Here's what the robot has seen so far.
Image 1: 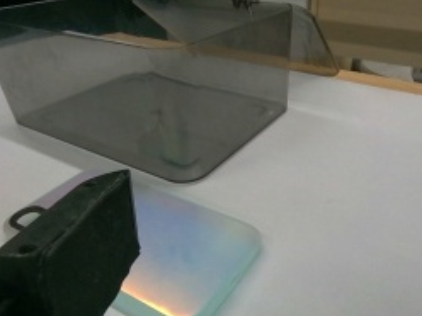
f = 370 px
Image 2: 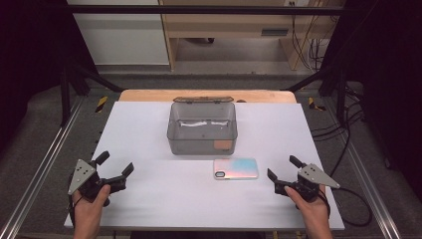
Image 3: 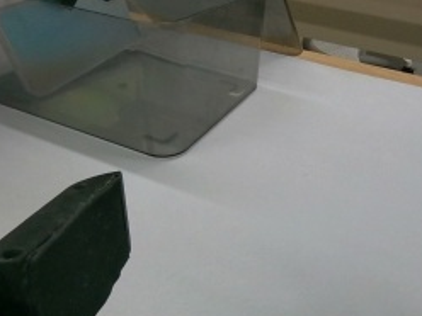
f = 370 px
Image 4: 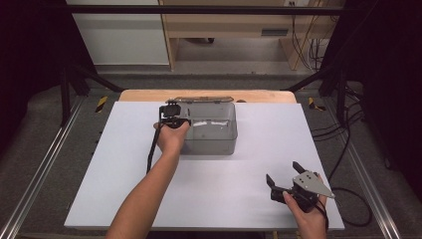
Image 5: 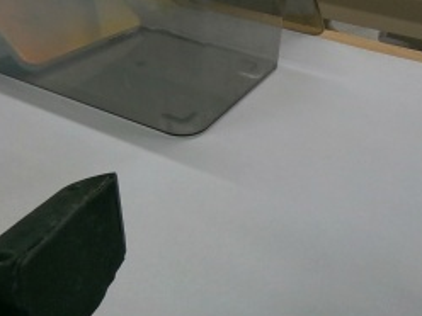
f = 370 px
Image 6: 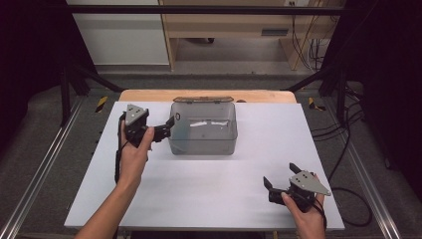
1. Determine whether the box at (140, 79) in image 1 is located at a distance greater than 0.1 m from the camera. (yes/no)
Yes
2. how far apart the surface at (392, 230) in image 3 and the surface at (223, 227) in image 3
0.105 m
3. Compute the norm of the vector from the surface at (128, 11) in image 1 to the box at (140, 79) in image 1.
Looks like 0.243 m.
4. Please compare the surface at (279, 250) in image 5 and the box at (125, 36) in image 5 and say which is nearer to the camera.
That's the surface at (279, 250) in image 5.
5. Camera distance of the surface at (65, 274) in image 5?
I'd estimate 0.073 m.
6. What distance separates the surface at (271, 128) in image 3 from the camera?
0.315 m.
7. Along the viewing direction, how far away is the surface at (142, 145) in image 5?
That's 0.265 m.
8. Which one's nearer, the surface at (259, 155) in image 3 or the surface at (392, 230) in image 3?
The surface at (392, 230) in image 3 is closer to the camera.
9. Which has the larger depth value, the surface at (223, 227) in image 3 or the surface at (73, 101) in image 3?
The surface at (73, 101) in image 3 is the more distant one.
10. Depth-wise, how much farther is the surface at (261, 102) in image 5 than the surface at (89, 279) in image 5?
Depth difference is 0.231 m.
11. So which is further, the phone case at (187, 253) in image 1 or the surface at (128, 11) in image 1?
Looks like the surface at (128, 11) in image 1.
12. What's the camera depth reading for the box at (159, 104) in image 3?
Roughly 0.254 m.
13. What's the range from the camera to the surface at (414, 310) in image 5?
Roughly 0.160 m from the viewpoint.
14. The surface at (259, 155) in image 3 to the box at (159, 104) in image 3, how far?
My estimate is 0.084 m.
